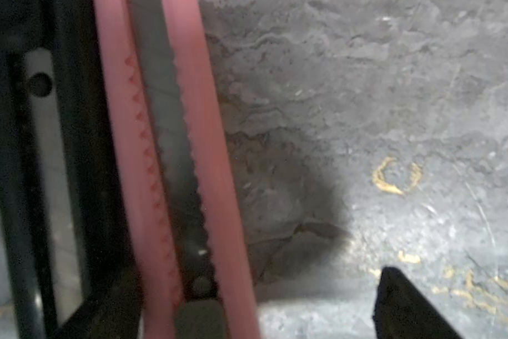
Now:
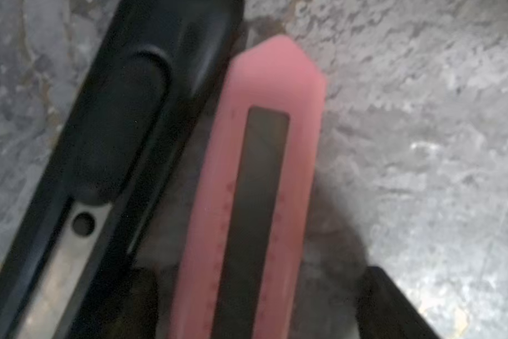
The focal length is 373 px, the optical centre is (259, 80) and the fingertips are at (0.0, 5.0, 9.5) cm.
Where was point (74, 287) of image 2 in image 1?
[63, 150]
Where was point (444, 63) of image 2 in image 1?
out of view
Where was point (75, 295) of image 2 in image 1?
[67, 158]
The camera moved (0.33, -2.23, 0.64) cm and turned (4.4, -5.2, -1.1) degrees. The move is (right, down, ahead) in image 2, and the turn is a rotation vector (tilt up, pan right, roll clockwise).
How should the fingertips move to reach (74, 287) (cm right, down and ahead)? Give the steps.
Match in image 1: (63, 150)
Lens distortion: small
With the camera's turn undone = (63, 150) rotated by (-4.4, 5.2, 1.1) degrees = (100, 173)
Disparity in y = 173 - 287 = -114 px
Pixels from centre = 173 - 80 = 93 px
Depth = (focal length * move down - pixels from centre * move ahead) / disparity = (373 * (-2.23) - 93 * 0.64) / (-114) = (-831.79 - 59.52) / (-114) = -891.31 / (-114) = 7.8 cm
Right of the camera: about -3.9 cm
Down from the camera: about 4.1 cm
From the fingertips = (right, down, depth) - fingertips = (-3.9, 4.1, 7.8) - (0.0, 5.0, 9.5) = (-3.9, -0.9, -1.7) cm
Between the fingers? maybe
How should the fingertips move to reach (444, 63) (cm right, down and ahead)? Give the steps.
Match in image 1: out of view, so can't triangulate
Depth by eye: about 9.1 cm
Right of the camera = (x - centre x) * depth / focal length = (444 - 259) * 9.1 / 373 = 4.5 cm
Down from the camera = (y - centre y) * depth / focal length = (63 - 80) * 9.1 / 373 = -0.4 cm
From the fingertips = (right, down, depth) - fingertips = (4.5, -0.4, 9.1) - (0.0, 5.0, 9.5) = (4.5, -5.4, -0.4) cm
Between the fingers? no
